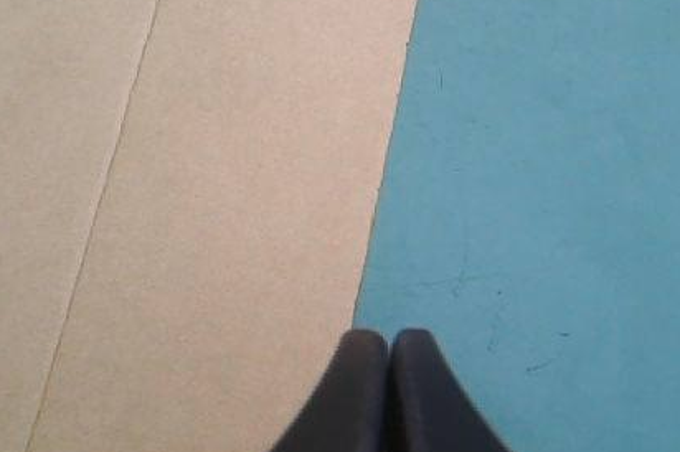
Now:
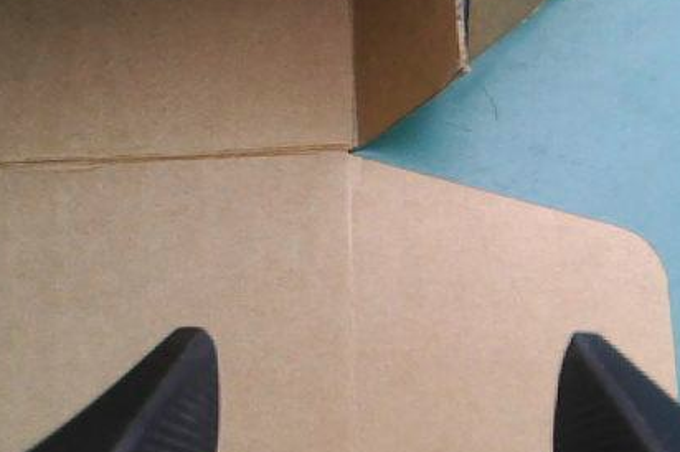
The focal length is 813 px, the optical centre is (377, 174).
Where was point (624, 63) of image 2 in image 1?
[543, 64]
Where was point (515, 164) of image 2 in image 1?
[443, 123]
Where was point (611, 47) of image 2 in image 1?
[535, 50]
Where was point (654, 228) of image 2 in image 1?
[543, 196]
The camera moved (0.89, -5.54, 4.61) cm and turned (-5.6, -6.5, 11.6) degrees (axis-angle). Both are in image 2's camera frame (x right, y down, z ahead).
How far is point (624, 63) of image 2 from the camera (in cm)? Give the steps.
Match in image 1: (543, 64)
Lens distortion: small
Corrected for the turn = (543, 64) rotated by (5.6, 6.5, -11.6) degrees = (610, -65)
Parallax in y = -65 - 63 = -128 px
Pixels from centre = -65 - 174 = -239 px
Depth = (focal length * move down - pixels from centre * move ahead) / parallax = (813 * (-5.54) - (-239) * 4.61) / (-128) = (-4504.02 - (-1101.79)) / (-128) = -3402.23 / (-128) = 26.6 cm
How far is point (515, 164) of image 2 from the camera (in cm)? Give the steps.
Match in image 1: (443, 123)
Lens distortion: small
Corrected for the turn = (443, 123) rotated by (5.6, 6.5, -11.6) degrees = (518, 19)
Parallax in y = 19 - 164 = -145 px
Pixels from centre = 19 - 174 = -155 px
Depth = (focal length * move down - pixels from centre * move ahead) / parallax = (813 * (-5.54) - (-155) * 4.61) / (-145) = (-4504.02 - (-714.55)) / (-145) = -3789.47 / (-145) = 26.1 cm
